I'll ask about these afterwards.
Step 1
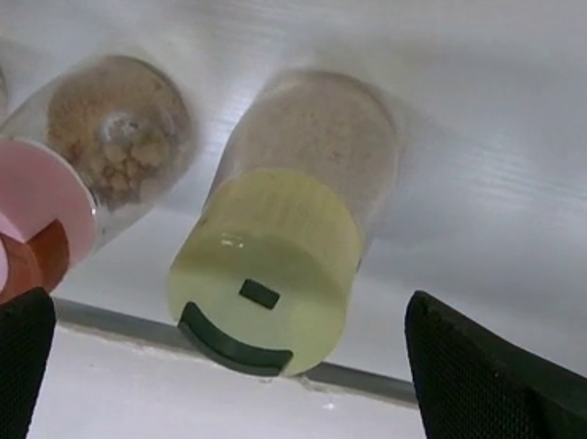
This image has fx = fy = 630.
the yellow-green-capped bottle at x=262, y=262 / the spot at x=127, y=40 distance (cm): 13
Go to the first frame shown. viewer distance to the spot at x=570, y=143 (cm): 23
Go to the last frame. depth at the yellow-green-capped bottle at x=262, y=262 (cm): 15
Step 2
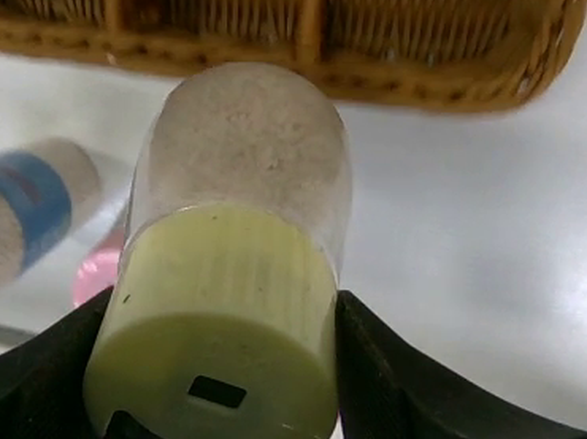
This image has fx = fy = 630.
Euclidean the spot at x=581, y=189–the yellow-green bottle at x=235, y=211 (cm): 26
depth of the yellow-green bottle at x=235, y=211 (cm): 12
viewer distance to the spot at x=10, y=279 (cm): 27
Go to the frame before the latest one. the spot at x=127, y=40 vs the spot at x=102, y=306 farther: spot at x=102, y=306
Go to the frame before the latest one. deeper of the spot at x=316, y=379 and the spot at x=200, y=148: spot at x=316, y=379
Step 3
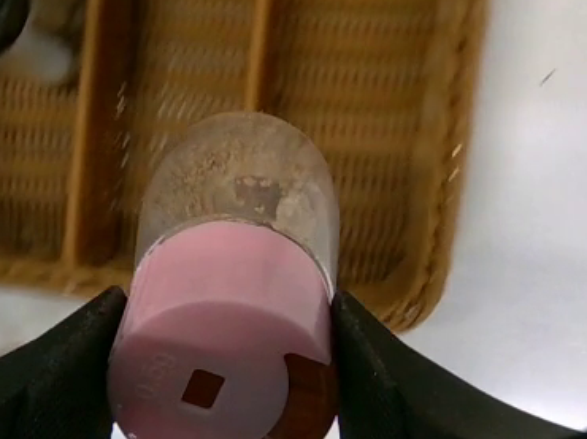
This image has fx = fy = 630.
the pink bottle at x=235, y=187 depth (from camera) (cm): 15
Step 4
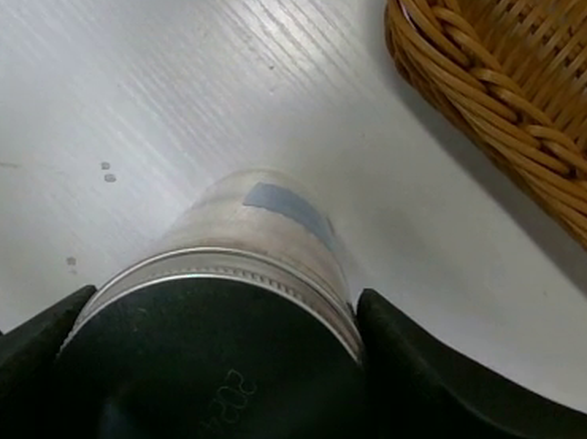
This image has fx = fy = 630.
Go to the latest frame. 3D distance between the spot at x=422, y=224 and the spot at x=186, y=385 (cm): 16
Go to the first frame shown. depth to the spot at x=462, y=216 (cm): 25
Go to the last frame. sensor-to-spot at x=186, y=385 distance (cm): 10
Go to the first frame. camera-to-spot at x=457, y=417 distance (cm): 11
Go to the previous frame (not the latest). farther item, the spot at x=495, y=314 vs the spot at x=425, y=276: spot at x=495, y=314
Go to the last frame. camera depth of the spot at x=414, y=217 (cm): 25
